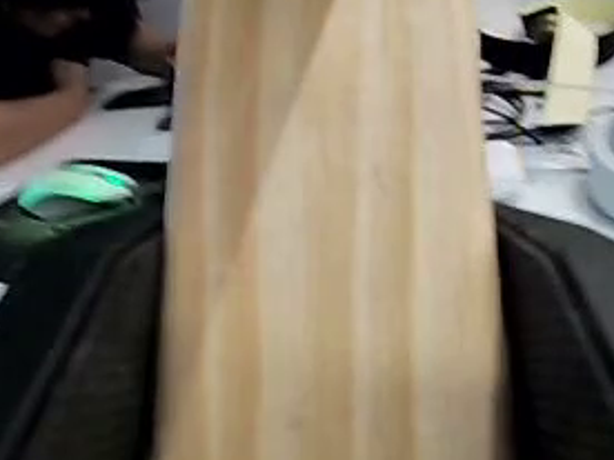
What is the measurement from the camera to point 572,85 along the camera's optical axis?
816 millimetres

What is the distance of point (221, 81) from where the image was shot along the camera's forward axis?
0.286 feet

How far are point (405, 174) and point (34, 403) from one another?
1.86 inches

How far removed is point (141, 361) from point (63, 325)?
1.5 cm

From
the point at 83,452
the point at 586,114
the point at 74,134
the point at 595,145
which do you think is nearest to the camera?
the point at 83,452

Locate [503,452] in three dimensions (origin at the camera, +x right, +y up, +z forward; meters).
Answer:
(0.021, -0.024, 0.072)

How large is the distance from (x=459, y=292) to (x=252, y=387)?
0.084 feet

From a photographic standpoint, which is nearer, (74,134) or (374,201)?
(374,201)

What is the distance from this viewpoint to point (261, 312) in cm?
7.8

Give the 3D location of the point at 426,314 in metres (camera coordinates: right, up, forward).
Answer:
(0.013, -0.009, 0.076)

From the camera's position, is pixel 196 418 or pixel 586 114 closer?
pixel 196 418

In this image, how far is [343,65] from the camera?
0.086 meters

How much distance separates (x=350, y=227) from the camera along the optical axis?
0.080 metres

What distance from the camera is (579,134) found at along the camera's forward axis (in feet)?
2.368

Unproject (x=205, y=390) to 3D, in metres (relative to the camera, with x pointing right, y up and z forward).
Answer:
(-0.011, -0.018, 0.077)

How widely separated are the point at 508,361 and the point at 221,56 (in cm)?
5.2

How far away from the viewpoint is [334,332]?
77 millimetres

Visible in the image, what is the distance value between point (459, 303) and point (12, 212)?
769 mm

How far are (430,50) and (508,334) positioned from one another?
0.037 metres

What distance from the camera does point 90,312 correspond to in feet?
0.216

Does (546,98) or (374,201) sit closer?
(374,201)

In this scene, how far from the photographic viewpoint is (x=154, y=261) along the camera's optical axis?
81 millimetres

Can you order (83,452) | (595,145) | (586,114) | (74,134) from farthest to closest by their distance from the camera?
(74,134), (586,114), (595,145), (83,452)
